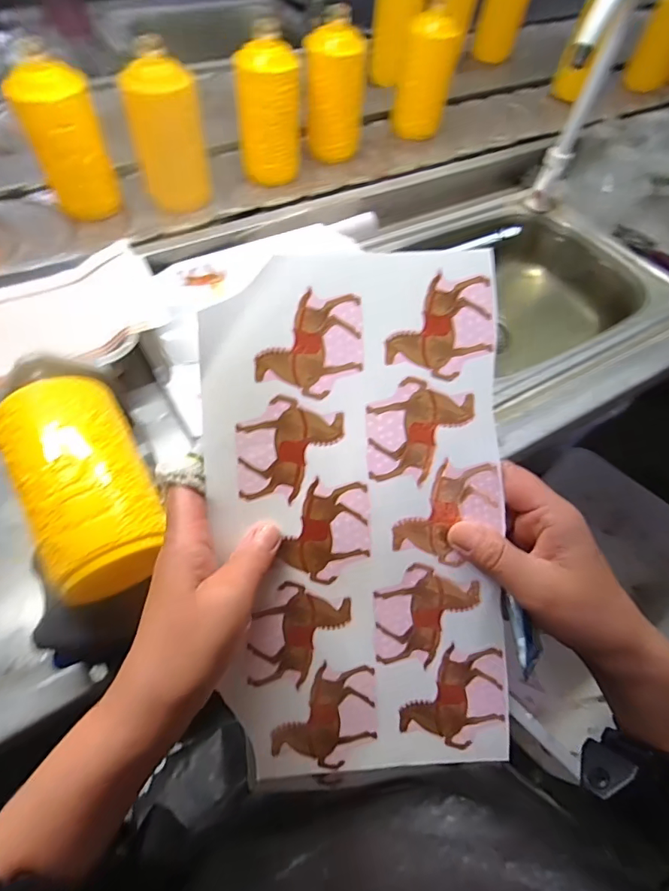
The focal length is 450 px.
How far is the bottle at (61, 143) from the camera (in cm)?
61.1
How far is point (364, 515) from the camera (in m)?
0.27
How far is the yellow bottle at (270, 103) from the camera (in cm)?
68.5
